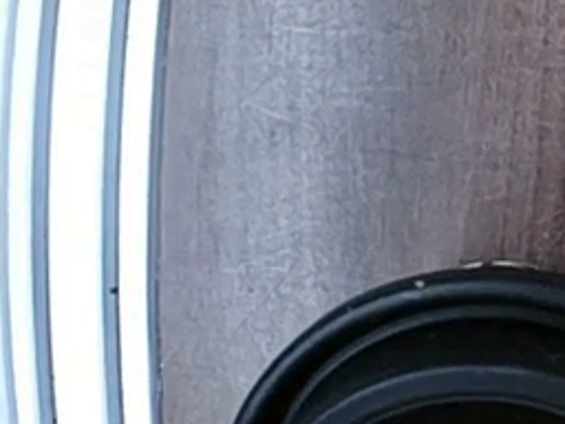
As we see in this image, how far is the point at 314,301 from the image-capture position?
8.91 inches

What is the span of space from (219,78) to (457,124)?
75 mm

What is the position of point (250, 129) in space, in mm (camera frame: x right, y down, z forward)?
(-10, -25, 229)

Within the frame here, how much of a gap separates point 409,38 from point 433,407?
140mm

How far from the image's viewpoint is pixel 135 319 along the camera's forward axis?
0.804ft

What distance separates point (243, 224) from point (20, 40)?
0.105m

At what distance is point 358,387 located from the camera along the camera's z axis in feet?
0.326

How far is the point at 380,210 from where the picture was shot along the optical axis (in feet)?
0.717

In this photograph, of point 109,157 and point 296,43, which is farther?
point 109,157

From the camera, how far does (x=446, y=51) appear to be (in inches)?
8.25

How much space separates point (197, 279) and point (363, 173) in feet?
0.207

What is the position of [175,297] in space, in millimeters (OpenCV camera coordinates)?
(-35, 27, 240)

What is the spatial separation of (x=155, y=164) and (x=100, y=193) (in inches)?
0.89

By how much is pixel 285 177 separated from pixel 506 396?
5.59 inches

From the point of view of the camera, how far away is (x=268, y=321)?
231mm

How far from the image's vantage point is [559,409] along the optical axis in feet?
0.293

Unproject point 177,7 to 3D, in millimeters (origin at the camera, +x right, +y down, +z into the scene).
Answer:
(-35, -64, 233)

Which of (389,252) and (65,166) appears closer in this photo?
(389,252)

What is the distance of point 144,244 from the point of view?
0.794 feet

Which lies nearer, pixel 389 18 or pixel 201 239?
pixel 389 18

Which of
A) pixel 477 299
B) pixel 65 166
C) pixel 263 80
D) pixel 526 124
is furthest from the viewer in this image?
pixel 65 166

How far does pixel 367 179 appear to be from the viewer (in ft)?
0.719

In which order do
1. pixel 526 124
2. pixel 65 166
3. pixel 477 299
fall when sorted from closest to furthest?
pixel 477 299 → pixel 526 124 → pixel 65 166
